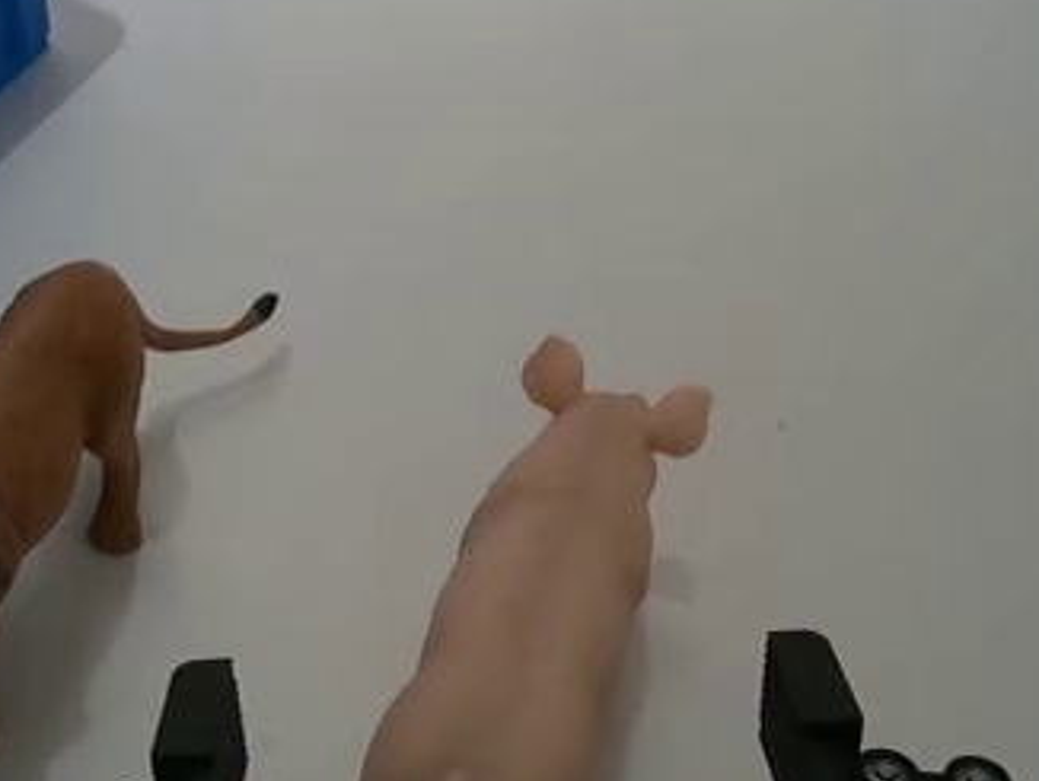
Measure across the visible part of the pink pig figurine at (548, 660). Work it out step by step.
Real size ≈ 2.8 cm
Edge pixels: (432, 619), (615, 684)
Size in pixels = √((615 - 432)² + (684 - 619)²) = 194 px
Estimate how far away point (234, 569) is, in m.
0.224
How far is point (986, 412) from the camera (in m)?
0.269
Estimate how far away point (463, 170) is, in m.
0.306
